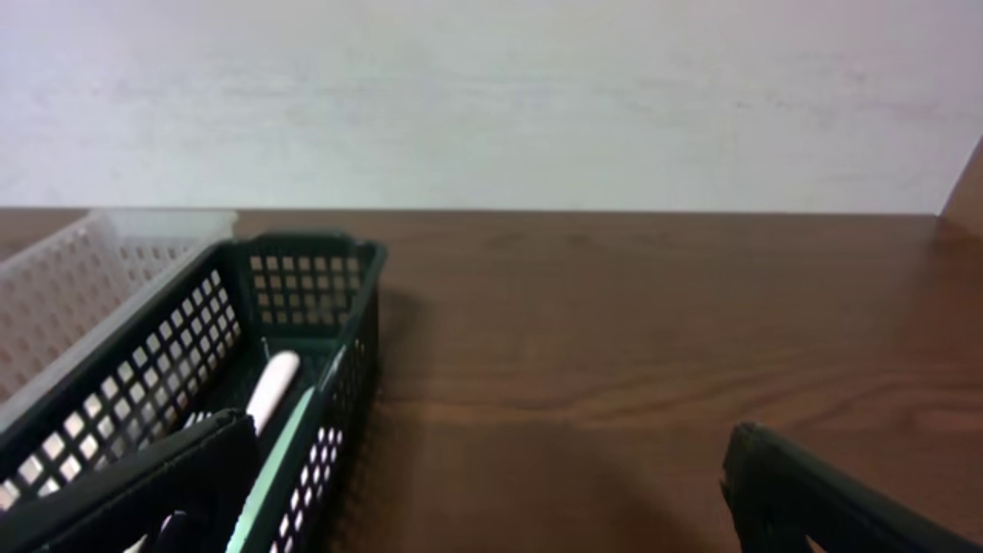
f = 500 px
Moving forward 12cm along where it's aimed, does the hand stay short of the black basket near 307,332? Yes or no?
Yes
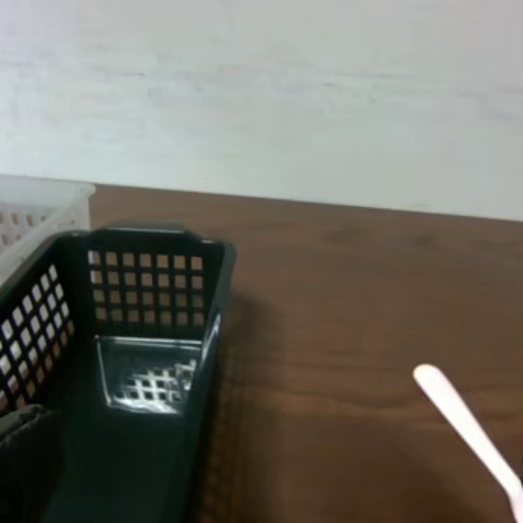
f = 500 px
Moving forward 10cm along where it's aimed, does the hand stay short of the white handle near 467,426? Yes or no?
Yes
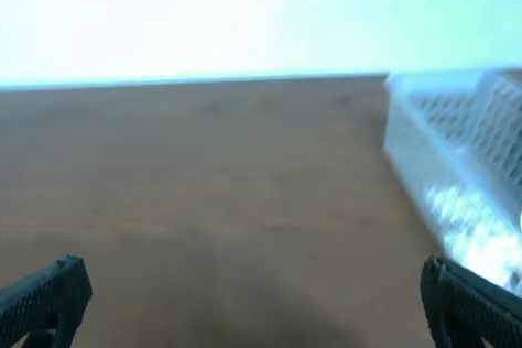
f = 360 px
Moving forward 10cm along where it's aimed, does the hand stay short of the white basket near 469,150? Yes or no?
Yes
